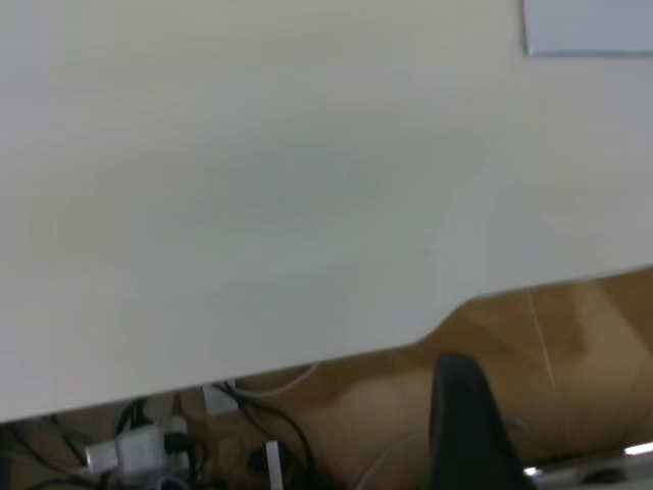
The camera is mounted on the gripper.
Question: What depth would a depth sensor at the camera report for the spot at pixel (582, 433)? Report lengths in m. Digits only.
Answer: 1.332

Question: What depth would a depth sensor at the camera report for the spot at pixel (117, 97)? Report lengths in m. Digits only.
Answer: 0.492

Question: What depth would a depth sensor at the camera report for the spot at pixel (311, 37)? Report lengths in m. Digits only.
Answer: 0.503

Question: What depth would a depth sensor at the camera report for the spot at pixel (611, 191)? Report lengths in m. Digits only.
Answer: 0.471

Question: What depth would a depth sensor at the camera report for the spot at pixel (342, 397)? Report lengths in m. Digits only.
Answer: 1.313

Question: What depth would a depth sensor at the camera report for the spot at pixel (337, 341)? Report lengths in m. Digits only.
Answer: 0.448

